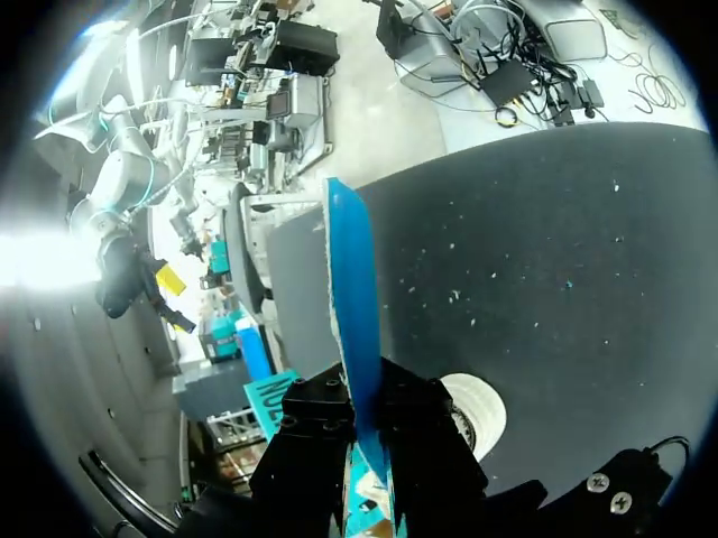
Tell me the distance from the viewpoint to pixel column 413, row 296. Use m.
0.207 metres.

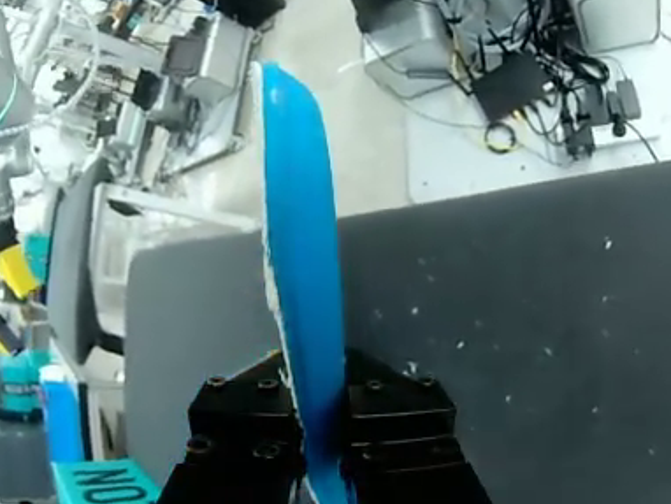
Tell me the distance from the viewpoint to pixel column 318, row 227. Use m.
0.078 metres.

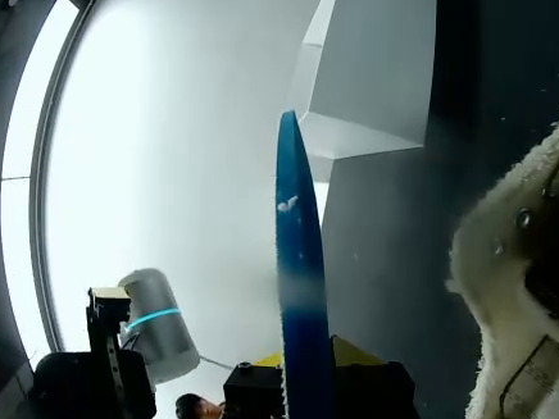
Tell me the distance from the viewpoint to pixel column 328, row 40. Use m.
0.257 metres.

